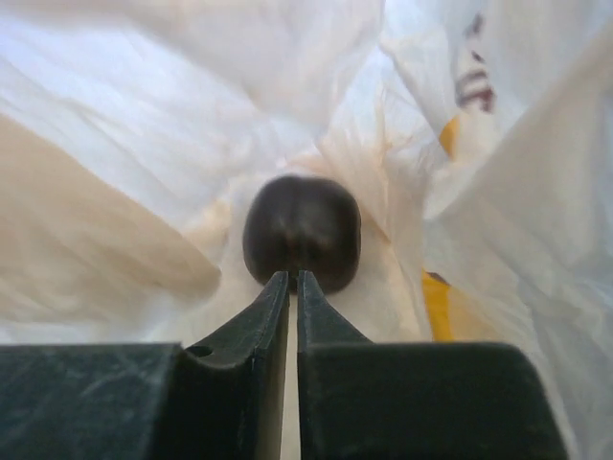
Looking through the camera, the spot at pixel (x=264, y=306) is about 4in away.
In this image, the depth of the spot at pixel (x=245, y=281) is roughly 9in.
For the spot at pixel (x=34, y=355) versus the spot at pixel (x=514, y=338), the deeper object is the spot at pixel (x=514, y=338).
The actual distance between the spot at pixel (x=514, y=338) and the spot at pixel (x=245, y=281) is close to 6in.
The spot at pixel (x=346, y=430) lies at roughly 1in from the camera.
The depth of the spot at pixel (x=408, y=302) is 8in.
The range from the camera to the spot at pixel (x=302, y=259) is 7in.
